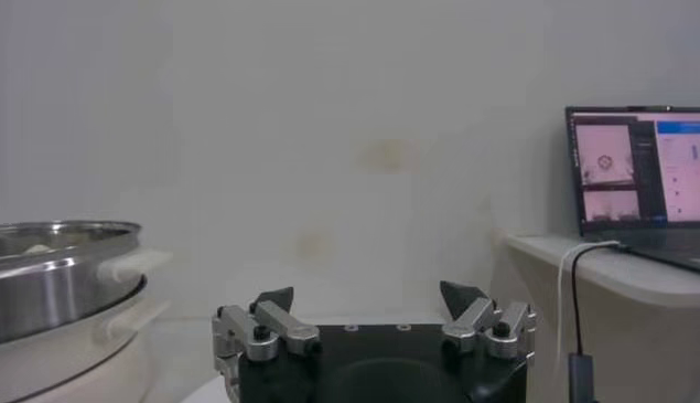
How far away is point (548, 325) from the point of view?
2.504 feet

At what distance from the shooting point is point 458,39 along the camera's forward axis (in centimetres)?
71.2

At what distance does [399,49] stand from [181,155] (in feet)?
1.528

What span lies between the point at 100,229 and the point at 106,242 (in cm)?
19.5

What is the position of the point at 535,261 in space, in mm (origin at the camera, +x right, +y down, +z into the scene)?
(387, 124, 751)

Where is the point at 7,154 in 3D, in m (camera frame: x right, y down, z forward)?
(-0.639, -0.088, 0.676)

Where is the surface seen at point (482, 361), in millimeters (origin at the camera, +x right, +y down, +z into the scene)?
(53, 64, 144)

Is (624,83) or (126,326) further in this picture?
(624,83)

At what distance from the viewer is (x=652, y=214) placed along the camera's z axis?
67.3cm

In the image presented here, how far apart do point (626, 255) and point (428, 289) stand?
0.343m

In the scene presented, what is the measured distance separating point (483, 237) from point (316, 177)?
1.184 feet

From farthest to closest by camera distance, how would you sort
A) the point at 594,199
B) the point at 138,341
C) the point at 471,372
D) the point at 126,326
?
the point at 594,199
the point at 138,341
the point at 126,326
the point at 471,372

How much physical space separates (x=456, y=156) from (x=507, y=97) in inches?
6.14

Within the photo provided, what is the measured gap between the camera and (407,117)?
0.714 metres

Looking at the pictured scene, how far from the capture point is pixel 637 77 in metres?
0.749

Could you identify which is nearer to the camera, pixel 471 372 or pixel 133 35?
pixel 471 372

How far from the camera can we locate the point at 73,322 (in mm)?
352

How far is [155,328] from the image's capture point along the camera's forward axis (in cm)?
67.6

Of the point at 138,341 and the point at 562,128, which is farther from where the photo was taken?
the point at 562,128

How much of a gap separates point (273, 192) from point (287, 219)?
0.188ft

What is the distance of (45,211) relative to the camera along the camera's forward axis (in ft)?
2.251

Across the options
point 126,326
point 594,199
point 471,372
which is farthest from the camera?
point 594,199

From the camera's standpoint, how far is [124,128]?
26.99 inches
